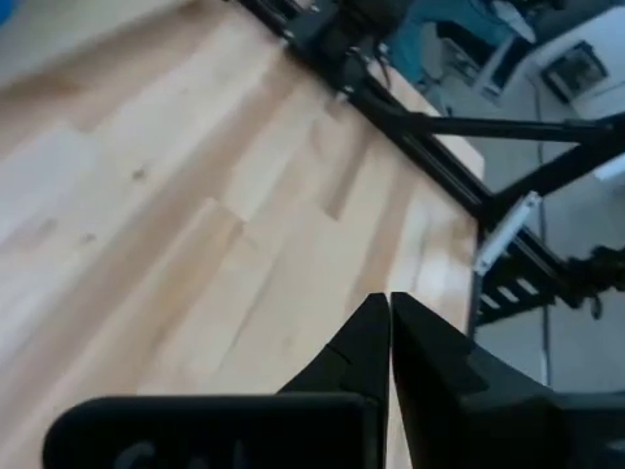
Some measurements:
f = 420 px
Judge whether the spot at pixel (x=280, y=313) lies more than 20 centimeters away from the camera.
yes
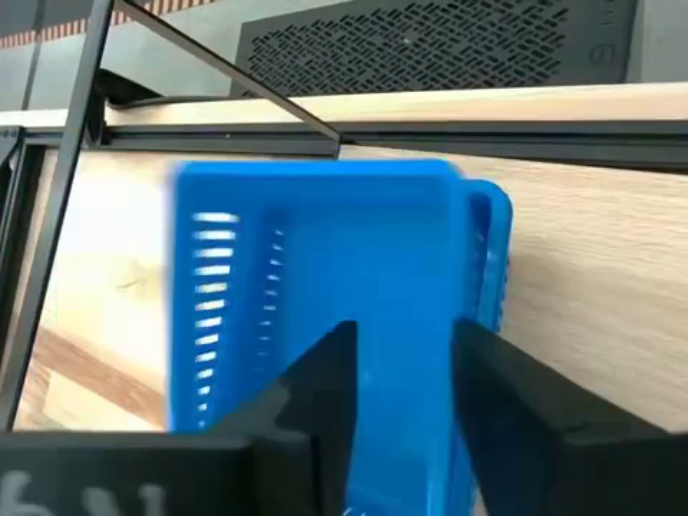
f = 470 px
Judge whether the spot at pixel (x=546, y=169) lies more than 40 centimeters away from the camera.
no
